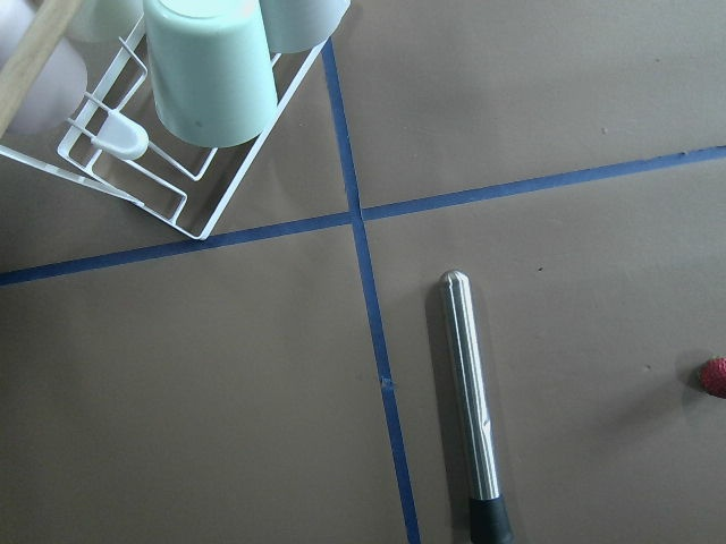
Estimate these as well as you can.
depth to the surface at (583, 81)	417 millimetres
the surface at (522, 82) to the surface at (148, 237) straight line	319 millimetres
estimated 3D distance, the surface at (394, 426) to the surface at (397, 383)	34 millimetres
